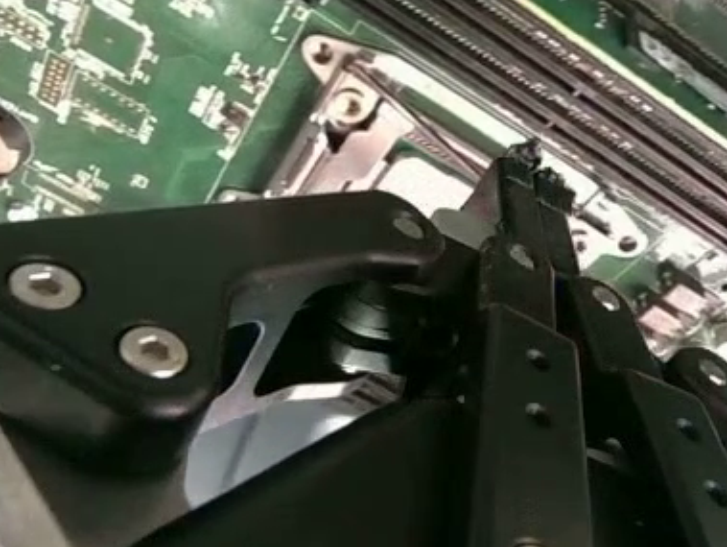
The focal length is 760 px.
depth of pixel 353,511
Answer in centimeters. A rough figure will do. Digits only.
7
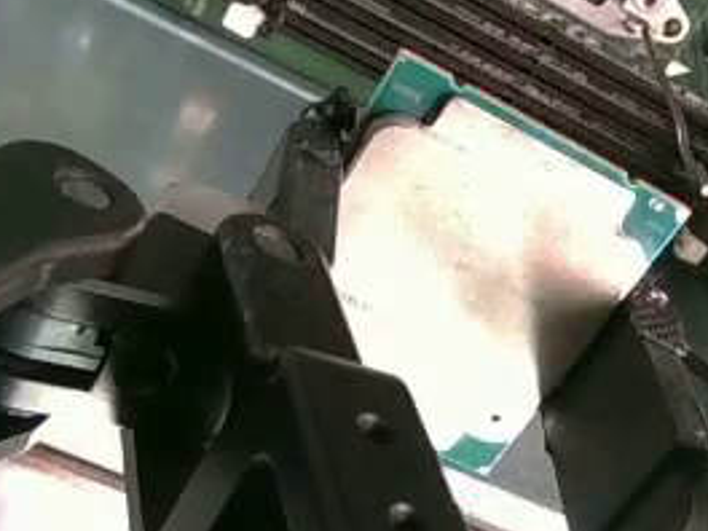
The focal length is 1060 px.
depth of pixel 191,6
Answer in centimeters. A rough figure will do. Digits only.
30
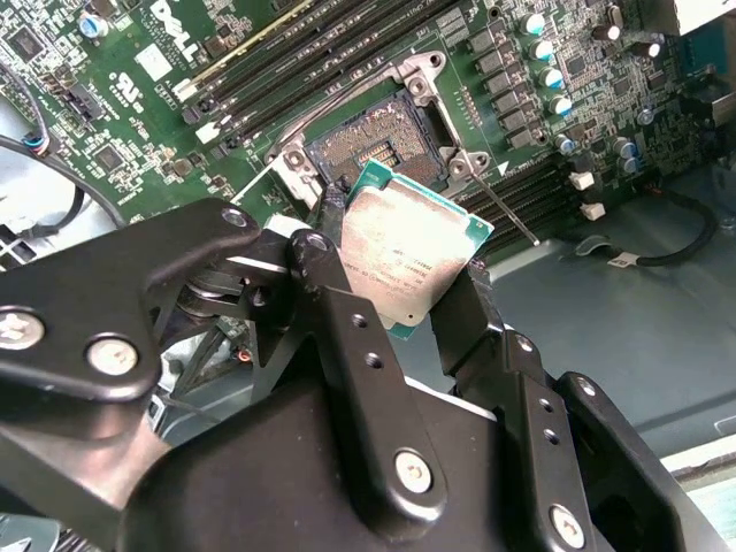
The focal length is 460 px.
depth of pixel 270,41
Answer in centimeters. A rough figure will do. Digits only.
21
